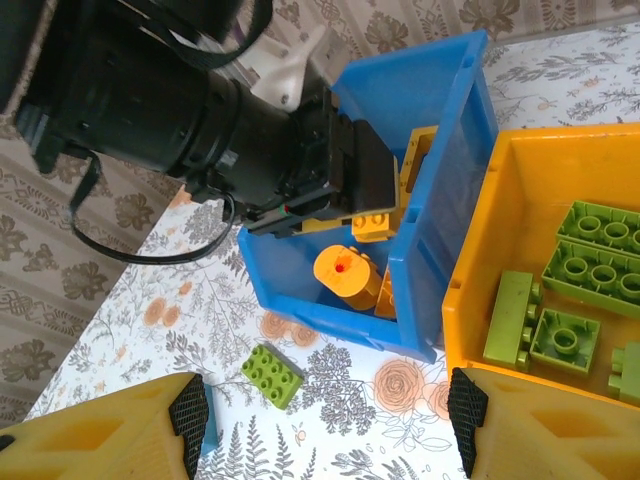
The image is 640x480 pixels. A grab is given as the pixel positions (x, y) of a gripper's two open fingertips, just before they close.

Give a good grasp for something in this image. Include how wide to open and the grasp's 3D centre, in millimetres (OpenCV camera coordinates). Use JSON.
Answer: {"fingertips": [[255, 400], [289, 350]], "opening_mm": 54, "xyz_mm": [-47, 126, 362]}

